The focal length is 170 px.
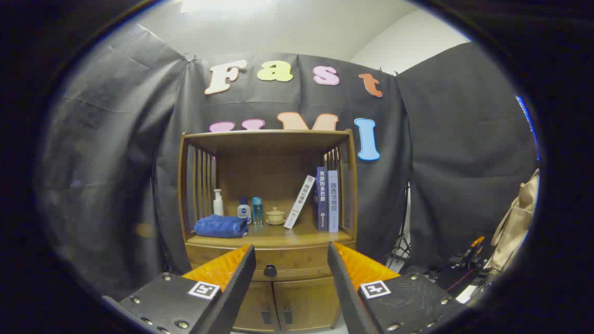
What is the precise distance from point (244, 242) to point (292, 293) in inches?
9.99

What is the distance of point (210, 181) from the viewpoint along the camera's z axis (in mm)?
692

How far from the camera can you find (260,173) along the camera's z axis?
81.1 centimetres

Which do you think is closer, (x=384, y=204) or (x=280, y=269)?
(x=280, y=269)

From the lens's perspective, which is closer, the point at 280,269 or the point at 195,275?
the point at 195,275

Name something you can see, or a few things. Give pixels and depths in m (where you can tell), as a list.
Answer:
- small lidded cup (275, 215): 0.685 m
- countertop (270, 240): 0.479 m
- dark round knob (270, 270): 0.394 m
- folded blue towel (221, 226): 0.479 m
- beige bag (516, 221)
- light stand (402, 236): 1.024 m

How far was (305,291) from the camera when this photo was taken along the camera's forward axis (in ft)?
1.299

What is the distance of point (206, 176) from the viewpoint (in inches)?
25.63

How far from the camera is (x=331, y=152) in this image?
2.369ft

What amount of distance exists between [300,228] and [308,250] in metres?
0.184

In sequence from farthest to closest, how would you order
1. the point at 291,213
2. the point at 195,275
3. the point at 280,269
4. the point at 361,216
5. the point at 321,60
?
the point at 321,60 > the point at 361,216 > the point at 291,213 > the point at 280,269 > the point at 195,275

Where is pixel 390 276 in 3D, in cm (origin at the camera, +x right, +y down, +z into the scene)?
(5.9, 7.6, 7.1)

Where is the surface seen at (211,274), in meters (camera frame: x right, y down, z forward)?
(-0.053, 0.075, 0.074)

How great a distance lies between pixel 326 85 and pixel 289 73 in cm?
27.8

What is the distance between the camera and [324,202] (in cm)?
59.1

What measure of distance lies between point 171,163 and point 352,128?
1074 millimetres

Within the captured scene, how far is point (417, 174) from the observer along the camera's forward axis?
95.3 cm

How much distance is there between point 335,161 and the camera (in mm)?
661
